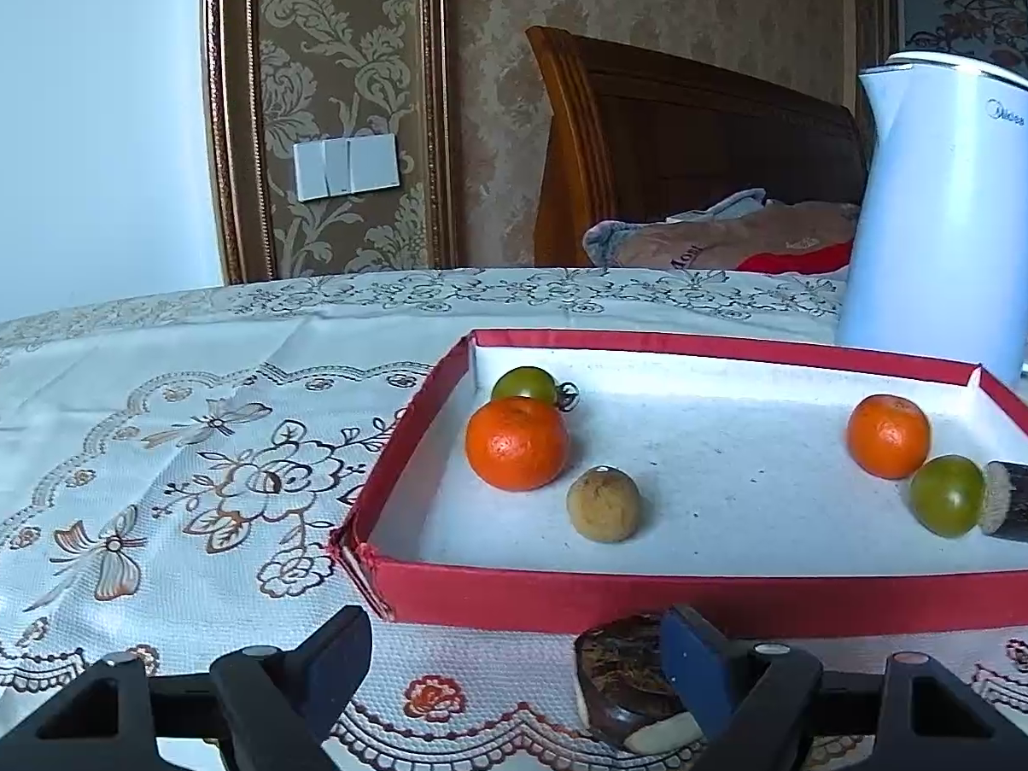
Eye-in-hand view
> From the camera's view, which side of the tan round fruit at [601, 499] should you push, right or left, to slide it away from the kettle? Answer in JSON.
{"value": "right"}
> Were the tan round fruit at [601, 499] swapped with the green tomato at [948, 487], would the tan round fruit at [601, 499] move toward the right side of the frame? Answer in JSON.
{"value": "yes"}
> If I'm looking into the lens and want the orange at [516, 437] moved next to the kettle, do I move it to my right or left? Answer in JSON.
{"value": "left"}
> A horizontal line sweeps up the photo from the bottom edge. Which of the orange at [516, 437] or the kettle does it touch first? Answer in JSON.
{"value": "the orange"}
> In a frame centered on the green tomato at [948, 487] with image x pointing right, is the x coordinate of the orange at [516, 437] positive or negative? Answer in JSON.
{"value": "negative"}
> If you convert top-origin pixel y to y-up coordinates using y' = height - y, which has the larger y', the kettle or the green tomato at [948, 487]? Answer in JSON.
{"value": "the kettle"}
